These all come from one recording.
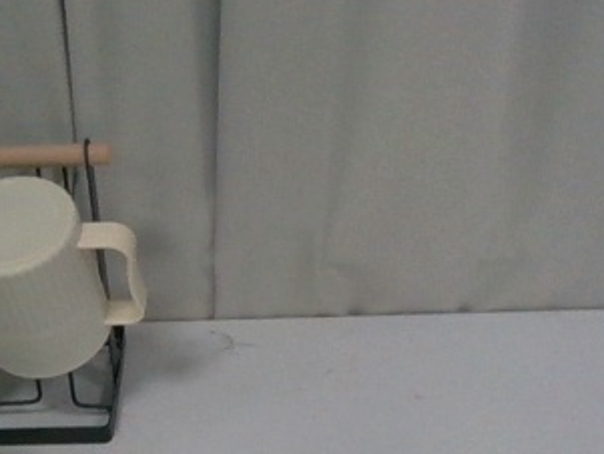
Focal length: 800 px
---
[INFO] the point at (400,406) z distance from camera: 54 cm
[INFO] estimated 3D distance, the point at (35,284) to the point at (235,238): 20 cm
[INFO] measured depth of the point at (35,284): 41 cm
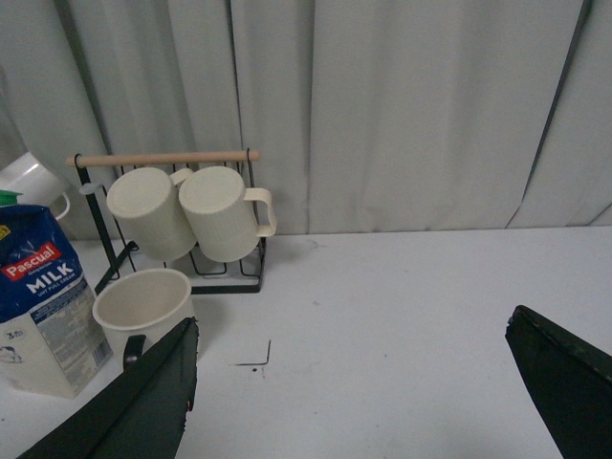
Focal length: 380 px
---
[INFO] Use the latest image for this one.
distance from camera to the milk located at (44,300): 33 cm
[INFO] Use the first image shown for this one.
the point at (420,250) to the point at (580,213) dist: 12 cm
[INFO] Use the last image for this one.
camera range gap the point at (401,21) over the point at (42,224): 12 cm
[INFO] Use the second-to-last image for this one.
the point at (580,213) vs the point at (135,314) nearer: The point at (135,314)
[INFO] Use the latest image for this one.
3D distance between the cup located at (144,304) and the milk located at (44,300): 11 cm
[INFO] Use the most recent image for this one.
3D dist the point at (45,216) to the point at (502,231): 63 cm
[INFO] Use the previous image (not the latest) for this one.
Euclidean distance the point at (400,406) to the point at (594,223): 20 cm
